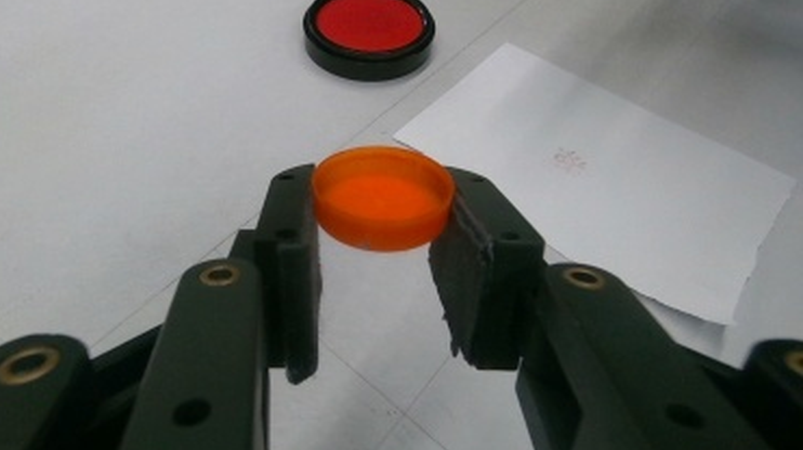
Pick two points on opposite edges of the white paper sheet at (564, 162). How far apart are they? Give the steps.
True size ≈ 14.5 cm
Edges: (436, 102), (755, 253)
Size in the image = sqrt((755 - 436)^2 + (253 - 102)^2) = 353 px
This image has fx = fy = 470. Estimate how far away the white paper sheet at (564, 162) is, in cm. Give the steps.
Depth = focal length * true size / size in the image = 470 * 14.5 / 353 = 19.3 cm
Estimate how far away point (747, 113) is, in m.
0.229
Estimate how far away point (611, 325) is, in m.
0.067
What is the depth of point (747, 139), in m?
0.219
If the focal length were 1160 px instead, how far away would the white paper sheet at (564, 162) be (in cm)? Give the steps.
Depth = focal length * true size / size in the image = 1160 * 14.5 / 353 = 47.6 cm
